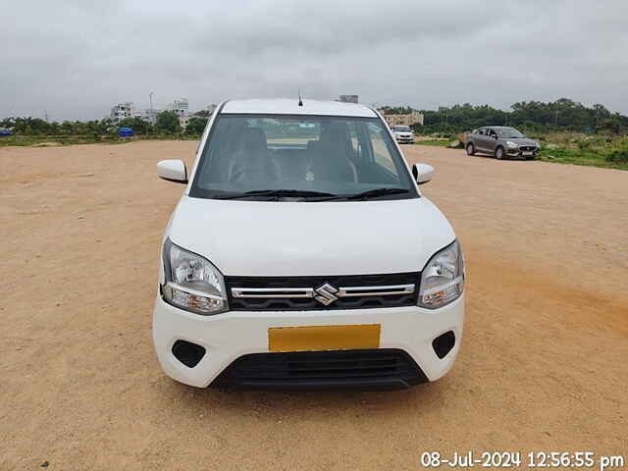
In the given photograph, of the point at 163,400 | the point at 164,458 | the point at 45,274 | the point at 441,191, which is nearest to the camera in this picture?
the point at 164,458

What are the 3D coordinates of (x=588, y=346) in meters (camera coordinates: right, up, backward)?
(2.02, -0.82, -3.54)

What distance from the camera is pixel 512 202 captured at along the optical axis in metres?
9.85

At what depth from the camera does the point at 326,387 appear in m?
2.45

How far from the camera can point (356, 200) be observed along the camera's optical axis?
3.07 metres

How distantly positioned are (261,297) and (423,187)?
32.0 ft

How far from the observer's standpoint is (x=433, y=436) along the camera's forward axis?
2.52 m

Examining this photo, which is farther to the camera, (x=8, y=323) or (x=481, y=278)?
(x=481, y=278)

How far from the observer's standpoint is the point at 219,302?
2.37 meters

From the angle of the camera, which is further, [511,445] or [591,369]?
[591,369]

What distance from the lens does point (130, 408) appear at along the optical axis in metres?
2.69

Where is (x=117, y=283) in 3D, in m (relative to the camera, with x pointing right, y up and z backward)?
(-1.90, -0.46, -4.66)

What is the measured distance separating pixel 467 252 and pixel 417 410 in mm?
3533

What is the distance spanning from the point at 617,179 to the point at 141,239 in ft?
46.4

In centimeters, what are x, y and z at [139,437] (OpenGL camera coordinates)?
(-89, -103, -246)

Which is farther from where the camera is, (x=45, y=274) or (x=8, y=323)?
(x=45, y=274)

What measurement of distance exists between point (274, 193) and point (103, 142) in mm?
33637

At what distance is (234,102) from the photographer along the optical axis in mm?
4102

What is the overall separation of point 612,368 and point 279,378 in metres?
2.35

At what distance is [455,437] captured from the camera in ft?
8.24

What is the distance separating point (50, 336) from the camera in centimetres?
354

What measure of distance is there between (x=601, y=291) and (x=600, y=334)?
112 centimetres

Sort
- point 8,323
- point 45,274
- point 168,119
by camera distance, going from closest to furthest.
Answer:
point 8,323
point 45,274
point 168,119
